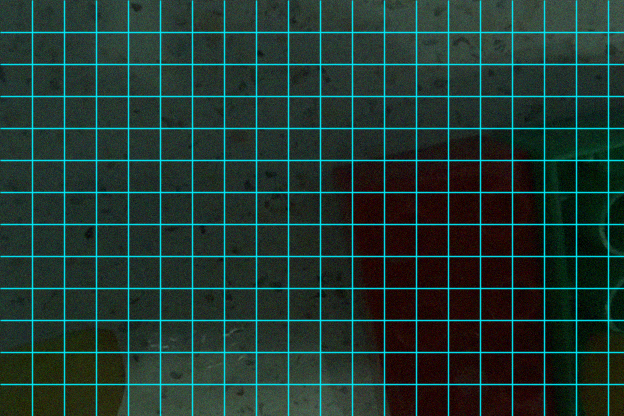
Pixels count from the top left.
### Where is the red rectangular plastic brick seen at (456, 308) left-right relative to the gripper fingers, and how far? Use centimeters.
Right 1.9 centimeters

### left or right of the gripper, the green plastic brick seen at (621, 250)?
Right

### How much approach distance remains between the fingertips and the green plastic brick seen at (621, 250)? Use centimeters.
0.9 centimeters

